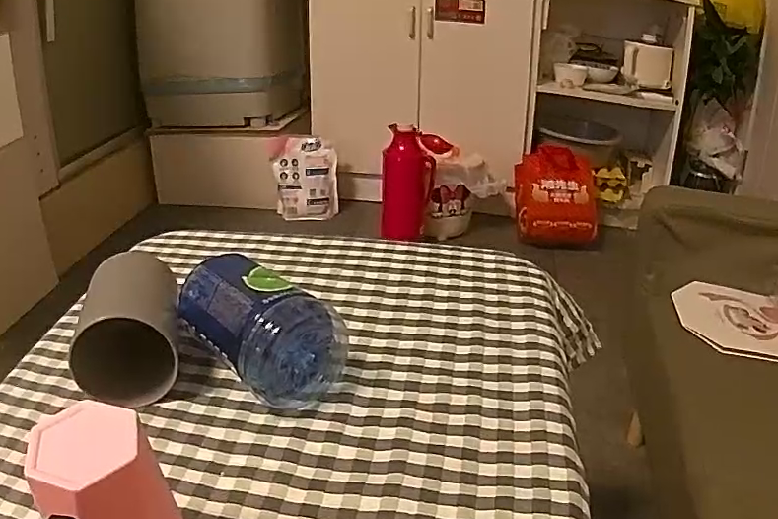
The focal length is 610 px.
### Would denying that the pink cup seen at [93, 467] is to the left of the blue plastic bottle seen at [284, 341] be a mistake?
Yes

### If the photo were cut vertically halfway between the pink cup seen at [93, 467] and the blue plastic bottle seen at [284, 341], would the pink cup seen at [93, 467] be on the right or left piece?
Left

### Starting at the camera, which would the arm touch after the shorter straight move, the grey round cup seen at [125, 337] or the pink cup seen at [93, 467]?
The pink cup

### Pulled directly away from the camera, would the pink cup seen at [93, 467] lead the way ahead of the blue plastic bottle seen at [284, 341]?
No

